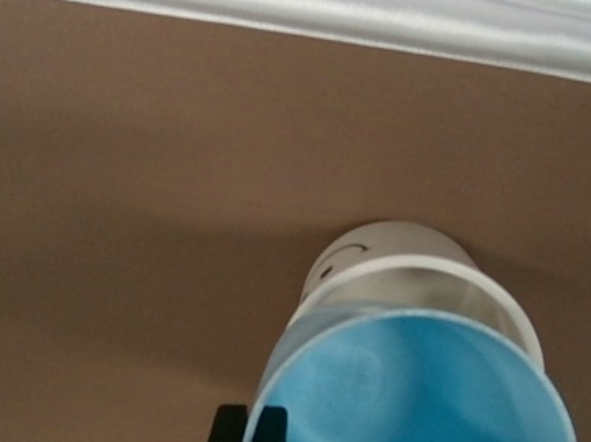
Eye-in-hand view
Compare the depth of point (515, 180) and point (510, 347); which is closer to the camera?
=> point (510, 347)
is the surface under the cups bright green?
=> no, it's brown
Are the camera and point (373, 208) separated by more than 70 cm?
=> no
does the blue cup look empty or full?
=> it looks empty
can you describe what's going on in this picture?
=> a blue cup is at the bottom of the view with two black gripper fingers at its rim, and a whitish cup with dark curved markings is right behind it. they're over a plain brown surface with soft shadows. a shiny silvery-white strip runs along the top edge.
How far away does point (251, 256) sit from the point where this was shot (cm)? No need to be exact. Just the number.
=> 31
Looking at this photo, what's the depth of the blue cup @ (434, 436) (cm)? No need to be exact. Just the number.
=> 21
